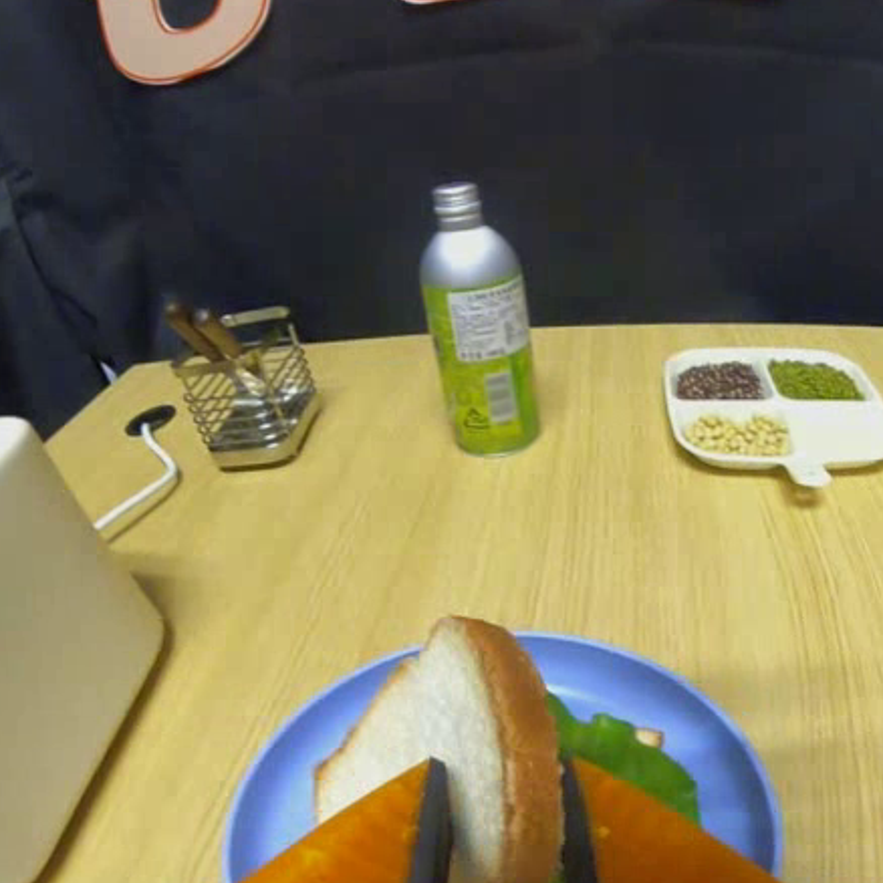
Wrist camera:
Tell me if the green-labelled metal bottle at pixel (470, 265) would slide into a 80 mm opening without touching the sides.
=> Yes
